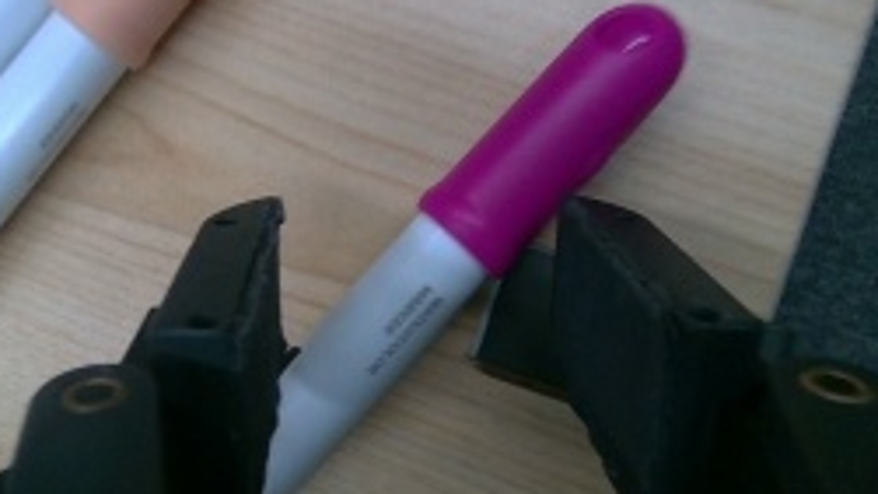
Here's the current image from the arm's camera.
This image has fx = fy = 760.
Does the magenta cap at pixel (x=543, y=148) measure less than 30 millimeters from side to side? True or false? True.
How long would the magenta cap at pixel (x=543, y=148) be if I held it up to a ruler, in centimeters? Around 4.6 centimeters.
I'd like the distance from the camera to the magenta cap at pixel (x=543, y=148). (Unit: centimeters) Around 11.5 centimeters.
